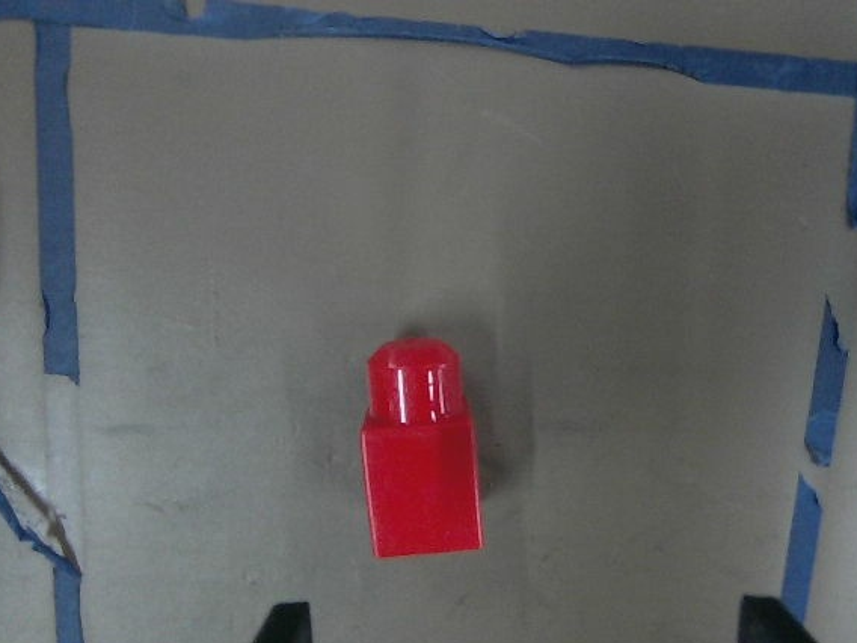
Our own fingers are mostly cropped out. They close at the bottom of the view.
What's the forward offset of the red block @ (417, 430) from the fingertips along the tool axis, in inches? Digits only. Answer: 1.3
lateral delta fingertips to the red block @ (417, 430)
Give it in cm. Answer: left by 2.6
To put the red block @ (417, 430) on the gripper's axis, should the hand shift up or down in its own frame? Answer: up
